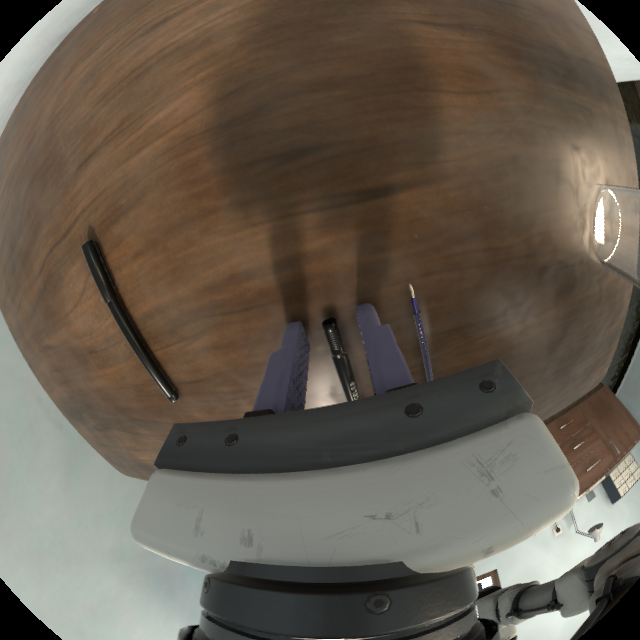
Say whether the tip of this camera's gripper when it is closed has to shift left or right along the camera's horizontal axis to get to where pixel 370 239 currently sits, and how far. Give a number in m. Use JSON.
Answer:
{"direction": "right", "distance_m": 0.020}

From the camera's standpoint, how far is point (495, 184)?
0.11 meters

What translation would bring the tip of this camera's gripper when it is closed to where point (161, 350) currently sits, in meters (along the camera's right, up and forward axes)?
(-0.132, -0.020, 0.014)

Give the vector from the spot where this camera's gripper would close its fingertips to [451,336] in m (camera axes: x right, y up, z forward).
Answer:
(0.084, -0.007, 0.002)

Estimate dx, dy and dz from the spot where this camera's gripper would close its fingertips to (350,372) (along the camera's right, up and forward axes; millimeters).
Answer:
(13, -30, 6)

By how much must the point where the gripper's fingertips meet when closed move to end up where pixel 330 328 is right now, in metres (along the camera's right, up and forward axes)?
(-0.001, 0.000, -0.010)

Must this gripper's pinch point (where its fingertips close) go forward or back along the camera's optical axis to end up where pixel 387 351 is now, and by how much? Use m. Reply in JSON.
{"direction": "back", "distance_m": 0.054}

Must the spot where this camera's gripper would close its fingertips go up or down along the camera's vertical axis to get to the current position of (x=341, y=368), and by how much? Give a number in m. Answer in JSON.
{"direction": "down", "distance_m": 0.026}

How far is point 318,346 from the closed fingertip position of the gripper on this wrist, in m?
0.02

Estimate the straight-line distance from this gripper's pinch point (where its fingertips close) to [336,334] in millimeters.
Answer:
9

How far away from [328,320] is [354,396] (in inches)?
2.34

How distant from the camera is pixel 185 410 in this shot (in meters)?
0.20

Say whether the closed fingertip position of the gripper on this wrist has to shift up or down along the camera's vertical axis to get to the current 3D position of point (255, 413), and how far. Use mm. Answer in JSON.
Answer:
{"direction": "down", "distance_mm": 29}

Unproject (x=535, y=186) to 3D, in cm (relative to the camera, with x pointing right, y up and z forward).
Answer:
(14.2, 8.8, 10.2)

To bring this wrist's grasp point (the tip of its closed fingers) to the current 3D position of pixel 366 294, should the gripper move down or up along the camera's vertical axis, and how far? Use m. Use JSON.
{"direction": "up", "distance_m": 0.019}

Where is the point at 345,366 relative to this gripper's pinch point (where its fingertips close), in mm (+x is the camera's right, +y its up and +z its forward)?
(9, -25, 2)

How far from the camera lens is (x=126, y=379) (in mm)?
186

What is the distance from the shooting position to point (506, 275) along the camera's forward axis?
13.2 cm
